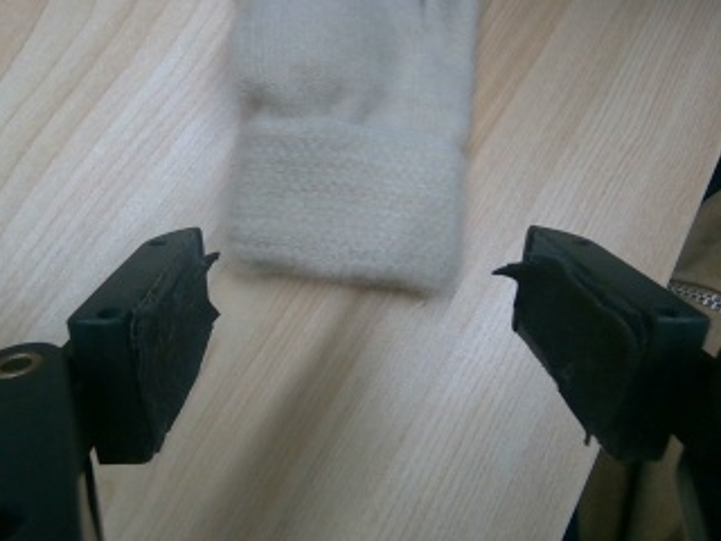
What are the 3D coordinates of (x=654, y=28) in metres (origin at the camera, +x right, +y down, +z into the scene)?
(0.126, -0.104, 0.217)

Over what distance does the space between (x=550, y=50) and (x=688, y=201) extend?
8.1 cm

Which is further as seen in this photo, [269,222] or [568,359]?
[269,222]

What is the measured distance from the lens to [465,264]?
0.577 ft

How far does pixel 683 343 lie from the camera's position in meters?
0.071

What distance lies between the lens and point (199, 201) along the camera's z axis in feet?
0.540

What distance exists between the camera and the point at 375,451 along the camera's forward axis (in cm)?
15.5

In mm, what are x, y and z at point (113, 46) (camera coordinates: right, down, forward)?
(-91, -83, 174)

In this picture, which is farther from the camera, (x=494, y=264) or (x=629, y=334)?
(x=494, y=264)

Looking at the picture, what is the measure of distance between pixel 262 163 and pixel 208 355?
6.3cm

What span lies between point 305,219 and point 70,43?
0.113 meters

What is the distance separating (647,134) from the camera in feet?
0.665

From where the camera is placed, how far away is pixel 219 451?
146mm

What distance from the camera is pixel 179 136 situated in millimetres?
169

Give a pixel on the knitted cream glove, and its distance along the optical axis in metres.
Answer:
(350, 170), 0.159 metres

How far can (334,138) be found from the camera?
15.9cm

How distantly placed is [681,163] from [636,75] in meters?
0.041

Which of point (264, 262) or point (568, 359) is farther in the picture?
point (264, 262)
